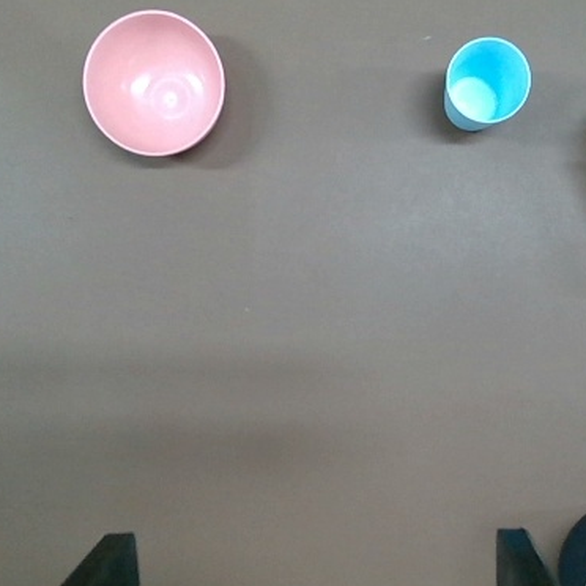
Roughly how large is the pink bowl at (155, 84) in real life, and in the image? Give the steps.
Actual size ≈ 13.4 cm
Opposite edges: (154, 10), (154, 155)
Size in the image = 155 - 10 = 145 px
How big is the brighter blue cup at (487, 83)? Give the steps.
Actual size ≈ 8.6 cm
Opposite edges: (487, 38), (487, 126)
Size in the image = 126 - 38 = 88 px
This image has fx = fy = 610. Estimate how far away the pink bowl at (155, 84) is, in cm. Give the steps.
Depth = focal length × actual size / size in the image = 610 × 13.4 / 145 = 56.4 cm
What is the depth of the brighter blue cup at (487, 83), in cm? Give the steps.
Depth = focal length × actual size / size in the image = 610 × 8.6 / 88 = 59.6 cm
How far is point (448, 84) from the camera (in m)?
0.573
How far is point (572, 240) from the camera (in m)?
0.640
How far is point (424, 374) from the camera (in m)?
0.651
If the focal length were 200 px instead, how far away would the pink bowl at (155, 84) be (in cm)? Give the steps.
Depth = focal length × actual size / size in the image = 200 × 13.4 / 145 = 18.5 cm
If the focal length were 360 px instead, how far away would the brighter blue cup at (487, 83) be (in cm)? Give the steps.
Depth = focal length × actual size / size in the image = 360 × 8.6 / 88 = 35.2 cm
